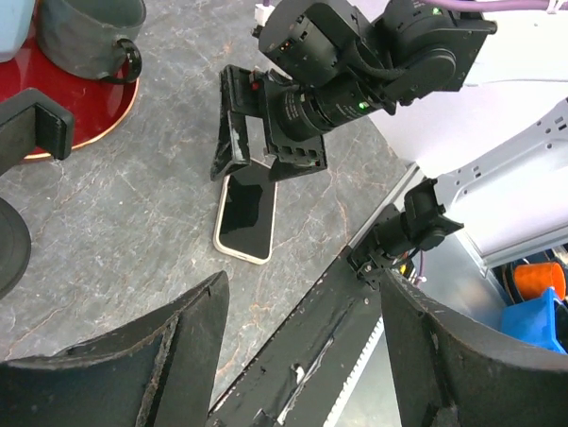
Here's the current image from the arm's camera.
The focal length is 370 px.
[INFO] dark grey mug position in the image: (90, 38)
